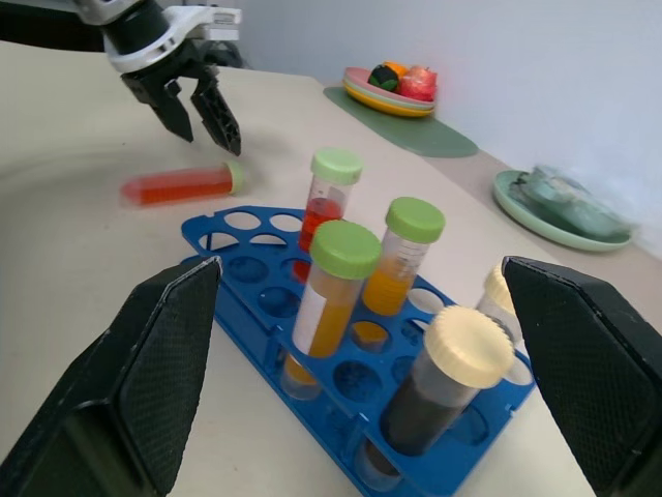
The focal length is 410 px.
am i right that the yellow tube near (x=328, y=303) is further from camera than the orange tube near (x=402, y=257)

no

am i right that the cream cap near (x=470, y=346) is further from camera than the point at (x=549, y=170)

no

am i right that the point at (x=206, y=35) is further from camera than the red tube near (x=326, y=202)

yes

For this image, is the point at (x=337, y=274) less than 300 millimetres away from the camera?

yes

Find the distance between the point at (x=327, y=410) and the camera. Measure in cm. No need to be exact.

about 25 centimetres

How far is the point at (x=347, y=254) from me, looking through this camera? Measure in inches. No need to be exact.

about 7 inches

